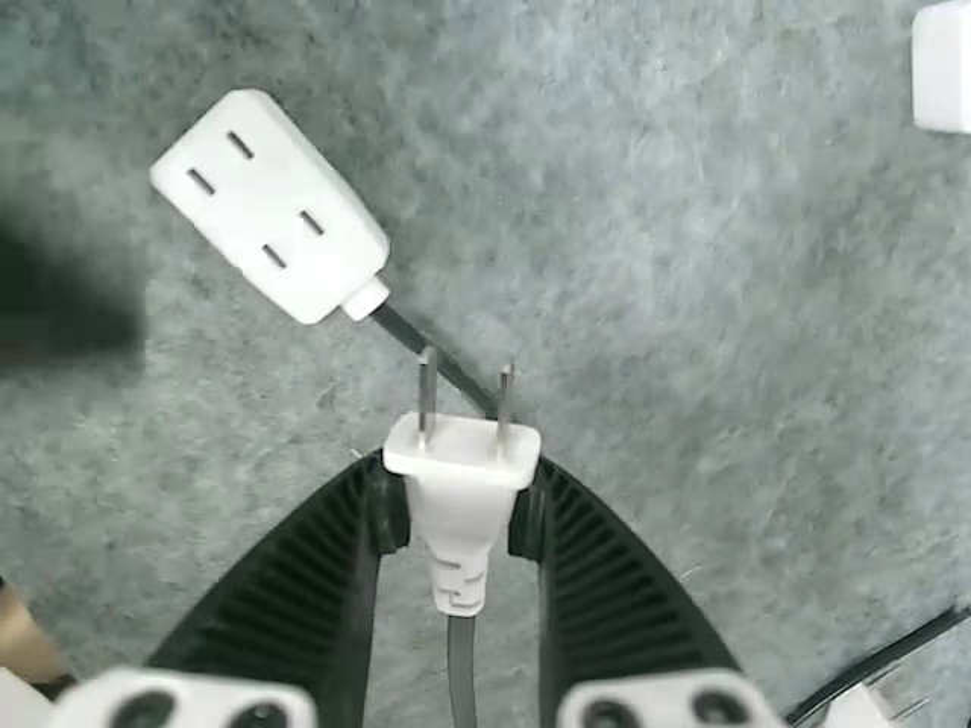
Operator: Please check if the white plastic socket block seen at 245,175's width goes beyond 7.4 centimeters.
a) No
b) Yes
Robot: a) No
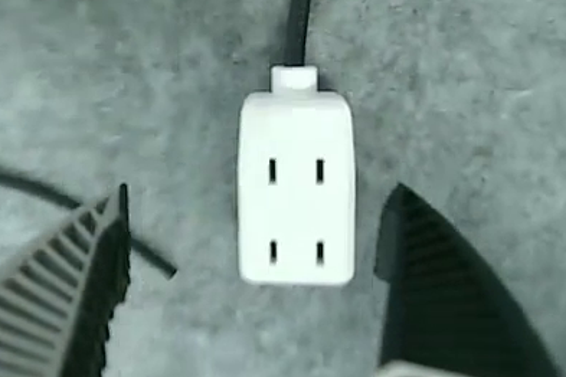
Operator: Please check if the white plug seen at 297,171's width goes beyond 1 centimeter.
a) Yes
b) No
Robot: a) Yes
